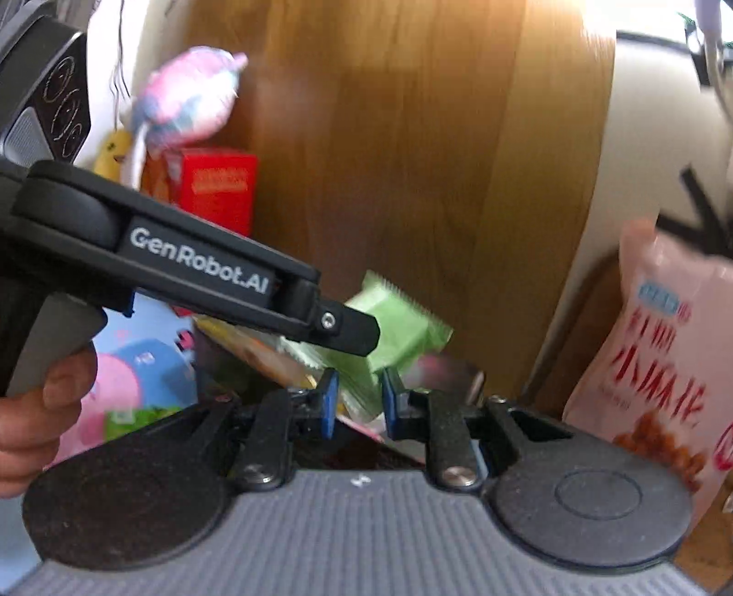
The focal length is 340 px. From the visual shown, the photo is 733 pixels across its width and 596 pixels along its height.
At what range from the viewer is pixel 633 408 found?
0.183m

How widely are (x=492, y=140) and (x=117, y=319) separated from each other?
444 mm

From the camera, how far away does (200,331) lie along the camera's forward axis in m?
0.230

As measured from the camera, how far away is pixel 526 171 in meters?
0.245

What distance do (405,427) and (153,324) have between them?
367 mm

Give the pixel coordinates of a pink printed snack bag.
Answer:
(664,367)

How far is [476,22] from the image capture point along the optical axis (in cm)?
22.7

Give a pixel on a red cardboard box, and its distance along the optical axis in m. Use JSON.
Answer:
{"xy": [215, 188], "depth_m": 0.349}

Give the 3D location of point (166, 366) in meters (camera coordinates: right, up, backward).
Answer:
(-0.191, -0.072, -0.299)

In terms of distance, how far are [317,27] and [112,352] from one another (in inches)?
17.05

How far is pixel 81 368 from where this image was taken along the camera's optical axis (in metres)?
0.090

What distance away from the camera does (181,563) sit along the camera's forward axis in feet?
0.106

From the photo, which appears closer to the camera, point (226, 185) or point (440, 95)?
point (440, 95)

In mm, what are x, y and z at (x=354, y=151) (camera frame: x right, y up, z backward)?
(-3, 148, -334)

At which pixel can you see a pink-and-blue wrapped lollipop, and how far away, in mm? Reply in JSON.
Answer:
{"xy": [192, 96], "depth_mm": 329}

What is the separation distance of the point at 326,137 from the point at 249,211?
132mm

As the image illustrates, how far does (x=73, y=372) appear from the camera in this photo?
85 mm

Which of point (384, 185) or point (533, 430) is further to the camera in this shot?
point (384, 185)

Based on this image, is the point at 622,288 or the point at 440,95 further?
the point at 440,95

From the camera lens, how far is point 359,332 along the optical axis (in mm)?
122
